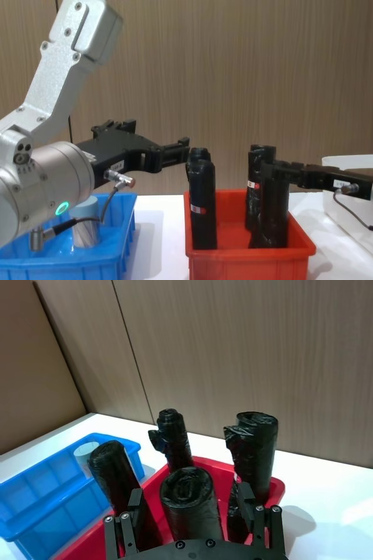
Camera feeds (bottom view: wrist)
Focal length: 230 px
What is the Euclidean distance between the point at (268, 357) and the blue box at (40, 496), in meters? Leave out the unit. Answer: 0.516
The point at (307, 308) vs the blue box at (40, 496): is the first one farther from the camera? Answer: No
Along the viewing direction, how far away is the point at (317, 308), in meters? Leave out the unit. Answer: 0.319
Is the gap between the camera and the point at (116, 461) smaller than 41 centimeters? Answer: Yes
